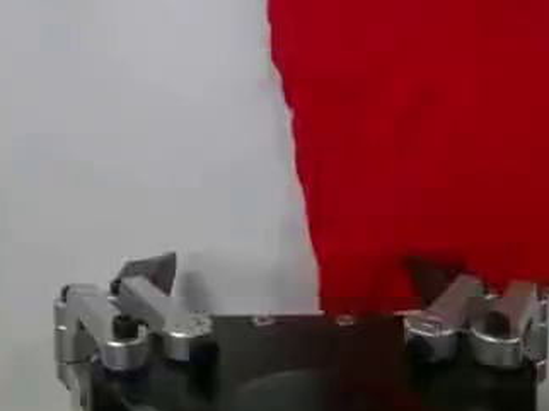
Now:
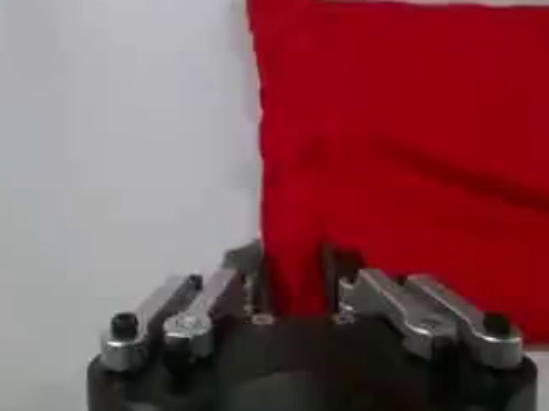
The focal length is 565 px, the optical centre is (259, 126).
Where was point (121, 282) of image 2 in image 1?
[174, 96]
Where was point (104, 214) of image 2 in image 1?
[157, 60]
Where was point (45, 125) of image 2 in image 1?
[106, 9]
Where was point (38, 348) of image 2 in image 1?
[127, 129]
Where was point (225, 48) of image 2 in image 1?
out of view
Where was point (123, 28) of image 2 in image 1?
out of view
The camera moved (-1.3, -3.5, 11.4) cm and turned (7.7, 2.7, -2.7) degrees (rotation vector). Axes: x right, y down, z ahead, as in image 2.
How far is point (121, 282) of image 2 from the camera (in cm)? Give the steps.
In image 1: (174, 96)
Lens distortion: small
Corrected for the turn = (174, 96) rotated by (-7.7, -2.7, 2.7) degrees = (146, 167)
Disparity in y = 167 - 282 = -115 px
Pixels from centre = 167 - 126 = 41 px
Depth = (focal length × move down - pixels from centre × move ahead) / disparity = (565 × (-3.5) - 41 × 11.4) / (-115) = (-1977.5 - 467.4) / (-115) = -2444.9 / (-115) = 21.3 cm
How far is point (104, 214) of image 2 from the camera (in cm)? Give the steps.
In image 1: (157, 60)
Lens distortion: small
Corrected for the turn = (157, 60) rotated by (-7.7, -2.7, 2.7) degrees = (132, 131)
Disparity in y = 131 - 214 = -83 px
Pixels from centre = 131 - 126 = 5 px
Depth = (focal length × move down - pixels from centre × move ahead) / disparity = (565 × (-3.5) - 5 × 11.4) / (-83) = (-1977.5 - 57) / (-83) = -2034.5 / (-83) = 24.5 cm
